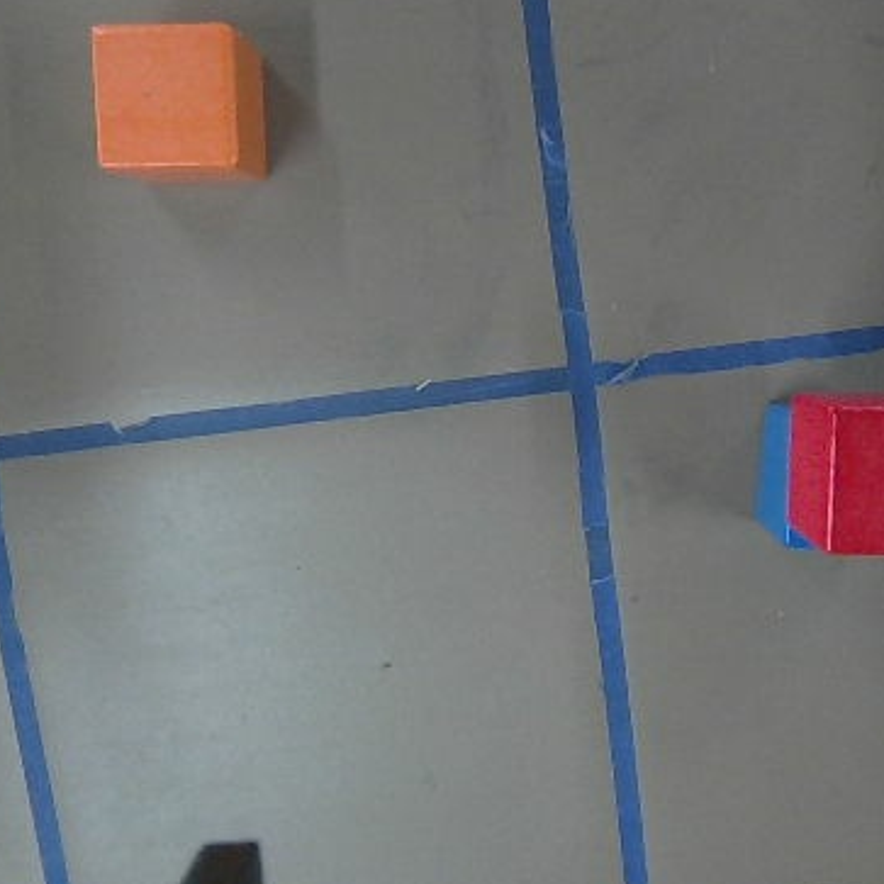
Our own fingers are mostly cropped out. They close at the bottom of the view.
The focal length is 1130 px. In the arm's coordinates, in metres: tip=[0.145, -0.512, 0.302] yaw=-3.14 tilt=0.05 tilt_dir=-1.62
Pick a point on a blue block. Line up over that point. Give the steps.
Blue block: pixel (780, 417)
Going straight down, the gripper lands at: (546, 546)
Gap right in the image ≈ 0.090 m
Gap up in the image ≈ 0.052 m
Image right, in the arm's axes = (cos(yaw), sin(yaw)) = (cos(-3.14), sin(-3.14)) = (-1.000, -0.002)
Image up, in the arm's axes = (-sin(yaw), cos(yaw)) = (0.002, -1.000)
Move = gap right · image right + gap up · image up = 0.090 · (-1.000, -0.002) + 0.052 · (0.002, -1.000) = (-0.090, -0.052) m
Goal = tip + move = (0.145, -0.512) + (-0.090, -0.052) = (0.055, -0.564) m
Length of the move = √((-0.090)² + (-0.052)²) = 0.104 m
Lined up before moving (within 0.02 m)? 0.104 ≥ 0.02, so no
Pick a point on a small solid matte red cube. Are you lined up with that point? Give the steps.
Small solid matte red cube: pixel (882, 466)
Going straight down, the gripper lands at: (546, 546)
Gap right in the image ≈ 0.107 m
Gap up in the image ≈ 0.038 m
Image right, in the arm's axes = (cos(yaw), sin(yaw)) = (cos(-3.14), sin(-3.14)) = (-1.000, -0.002)
Image up, in the arm's axes = (-sin(yaw), cos(yaw)) = (0.002, -1.000)
Move = gap right · image right + gap up · image up = 0.107 · (-1.000, -0.002) + 0.038 · (0.002, -1.000) = (-0.107, -0.038) m
Goal = tip + move = (0.145, -0.512) + (-0.107, -0.038) = (0.038, -0.550) m
Length of the move = √((-0.107)² + (-0.038)²) = 0.114 m
Lined up (within 0.02 m)? 0.114 ≥ 0.02, so no
